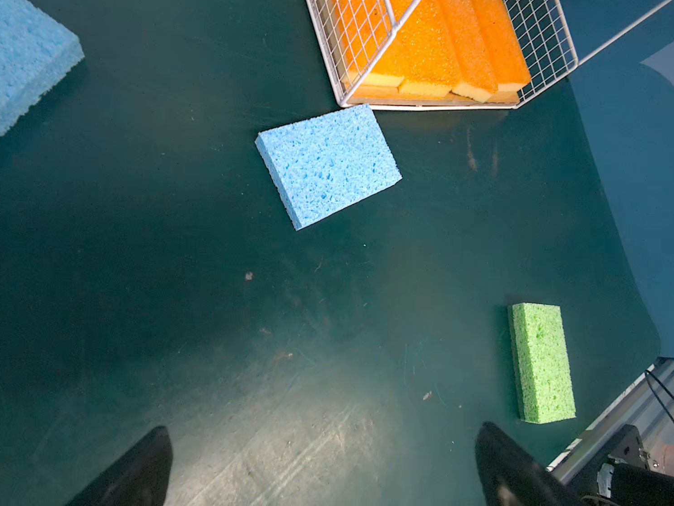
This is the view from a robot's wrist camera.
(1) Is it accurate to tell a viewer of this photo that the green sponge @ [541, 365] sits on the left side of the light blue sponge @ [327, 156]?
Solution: No
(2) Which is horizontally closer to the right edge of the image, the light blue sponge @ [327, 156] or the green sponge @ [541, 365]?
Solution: The green sponge
